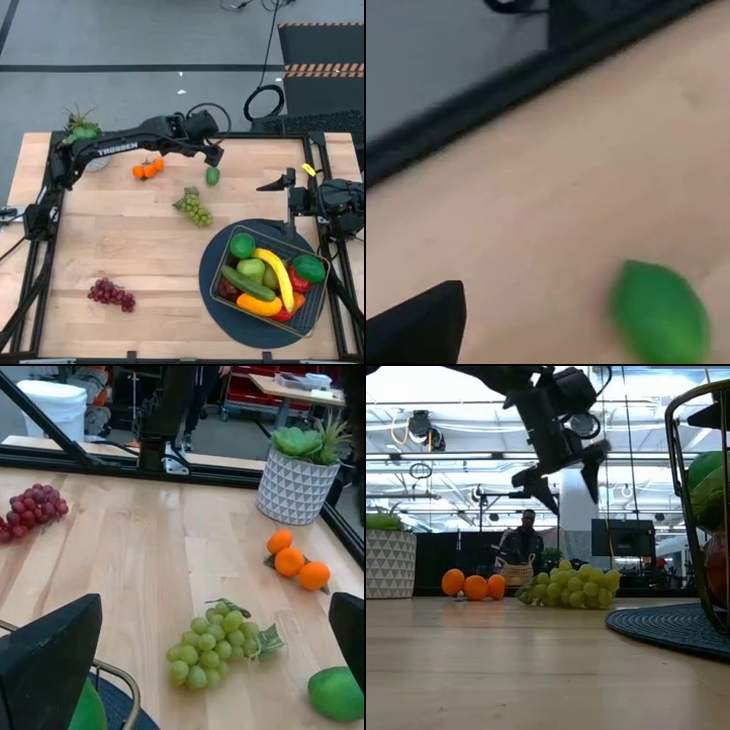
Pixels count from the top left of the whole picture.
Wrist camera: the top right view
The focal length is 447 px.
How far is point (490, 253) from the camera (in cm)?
26.4
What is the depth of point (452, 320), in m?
0.098
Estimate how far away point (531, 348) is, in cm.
25.4
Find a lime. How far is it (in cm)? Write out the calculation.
Pixel: (661, 320)
Edge pixels: (616, 276), (703, 363)
Apparent span = √((703 - 616)² + (363 - 276)²) = 123 px
Real span ≈ 6.3 cm
Distance from the camera = focal length × real span / apparent span = 447 × 6.3 / 123 = 22.9 cm
